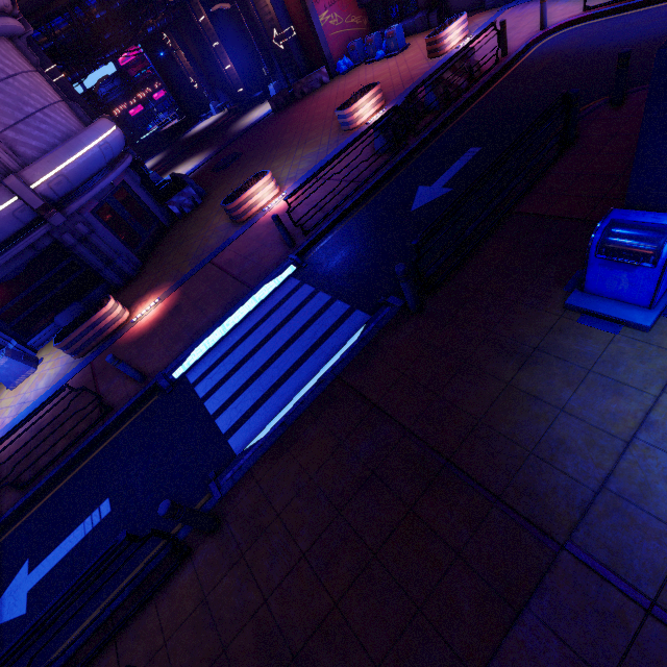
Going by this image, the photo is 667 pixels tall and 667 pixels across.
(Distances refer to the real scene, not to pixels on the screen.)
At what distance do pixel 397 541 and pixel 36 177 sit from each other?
14509 millimetres

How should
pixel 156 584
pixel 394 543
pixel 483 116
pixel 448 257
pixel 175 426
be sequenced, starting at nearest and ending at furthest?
pixel 394 543 → pixel 156 584 → pixel 448 257 → pixel 175 426 → pixel 483 116

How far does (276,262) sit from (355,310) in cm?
362

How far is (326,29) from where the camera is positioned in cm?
2102

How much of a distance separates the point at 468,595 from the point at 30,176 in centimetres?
1541

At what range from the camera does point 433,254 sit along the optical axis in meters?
7.43

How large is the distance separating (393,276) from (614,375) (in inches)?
172

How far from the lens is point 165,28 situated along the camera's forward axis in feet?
95.9

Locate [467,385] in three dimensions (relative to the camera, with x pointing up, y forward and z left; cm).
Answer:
(-77, 499, -200)

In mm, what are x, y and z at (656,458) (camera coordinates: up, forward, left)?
(-1342, 3594, -3476)

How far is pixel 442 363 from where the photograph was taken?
17.7ft

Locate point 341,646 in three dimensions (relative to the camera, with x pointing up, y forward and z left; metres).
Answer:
(-3.47, 3.70, -0.09)

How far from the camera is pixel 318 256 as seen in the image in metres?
9.38

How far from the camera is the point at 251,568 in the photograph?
462cm

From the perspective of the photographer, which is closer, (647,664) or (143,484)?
(647,664)

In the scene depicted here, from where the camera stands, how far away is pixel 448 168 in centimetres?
945

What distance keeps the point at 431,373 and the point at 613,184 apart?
5107mm

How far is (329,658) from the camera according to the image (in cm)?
368

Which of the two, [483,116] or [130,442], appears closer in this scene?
[130,442]

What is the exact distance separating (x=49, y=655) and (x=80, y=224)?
41.2 feet

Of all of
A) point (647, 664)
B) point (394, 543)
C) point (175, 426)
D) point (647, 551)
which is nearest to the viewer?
point (647, 664)

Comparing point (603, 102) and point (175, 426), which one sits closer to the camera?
point (175, 426)

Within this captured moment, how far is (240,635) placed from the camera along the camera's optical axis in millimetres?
4176
